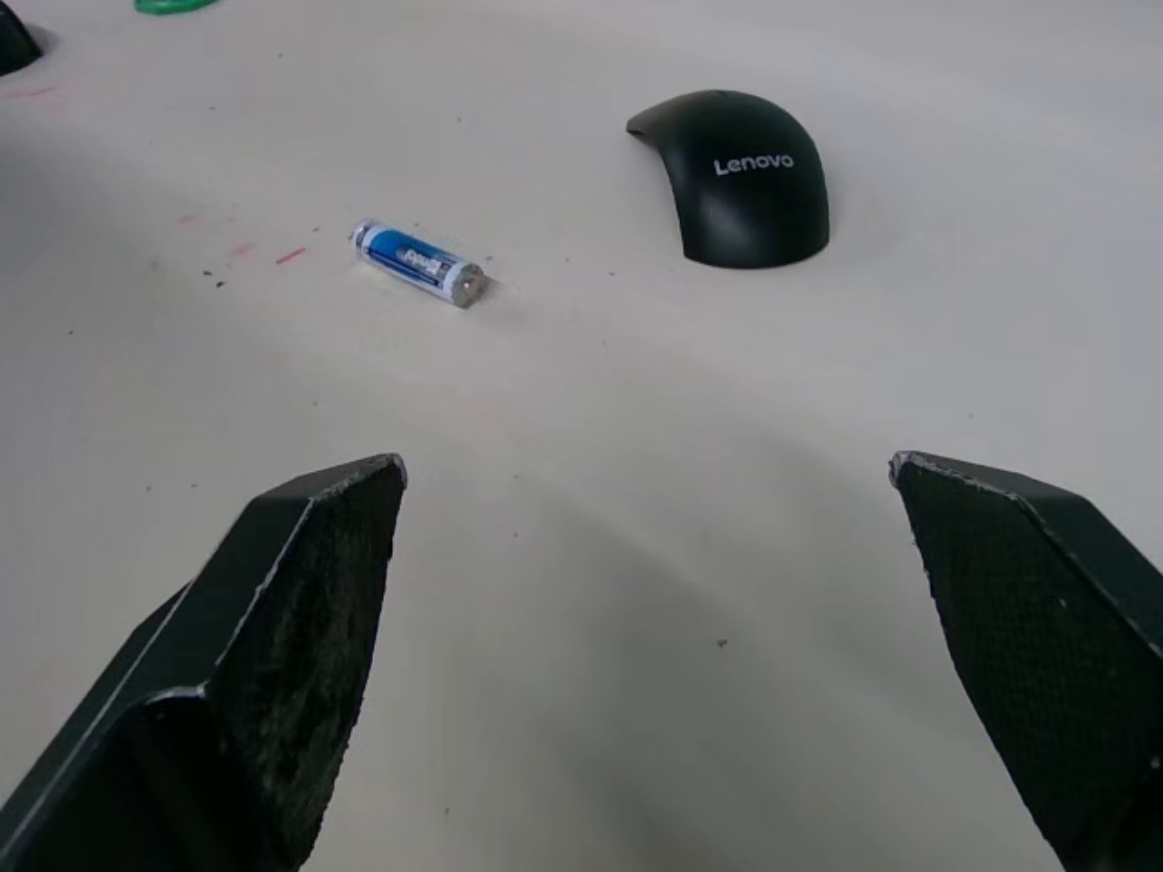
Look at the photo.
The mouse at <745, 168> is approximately 5.2 cm in width.
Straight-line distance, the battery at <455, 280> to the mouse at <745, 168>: 9.7 cm.
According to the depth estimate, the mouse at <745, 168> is 22.1 cm from the camera.
